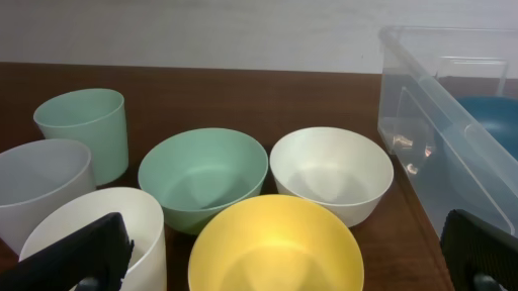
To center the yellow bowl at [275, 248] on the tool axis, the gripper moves 1.1 centimeters to the left and 15.7 centimeters down.
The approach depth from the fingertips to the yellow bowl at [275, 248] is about 13.2 centimeters.
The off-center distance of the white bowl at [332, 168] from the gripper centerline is 5.0 centimeters to the right.
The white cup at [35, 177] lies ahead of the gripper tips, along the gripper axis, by 15.1 centimeters.
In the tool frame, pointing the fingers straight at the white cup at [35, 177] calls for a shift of 21.4 centimeters to the left and 9.7 centimeters down.
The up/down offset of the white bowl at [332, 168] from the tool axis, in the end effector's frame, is 15.1 centimeters down.
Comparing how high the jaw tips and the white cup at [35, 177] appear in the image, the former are lower.
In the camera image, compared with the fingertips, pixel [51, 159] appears higher.
